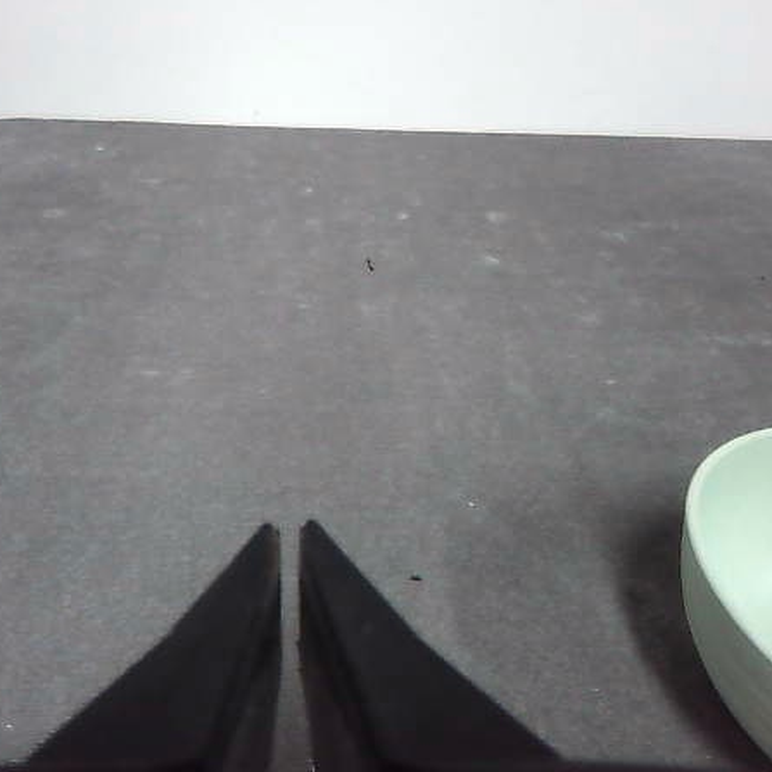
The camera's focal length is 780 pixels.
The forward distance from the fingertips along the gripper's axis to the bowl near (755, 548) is 0.11 m.
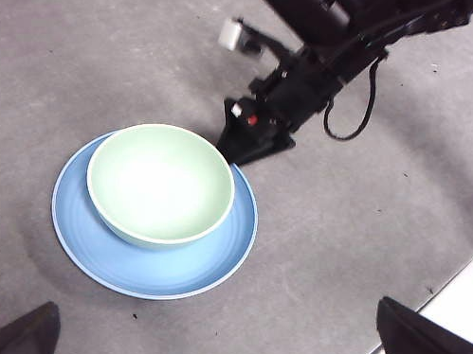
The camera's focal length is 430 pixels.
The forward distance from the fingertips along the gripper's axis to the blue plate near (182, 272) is 0.26 m.
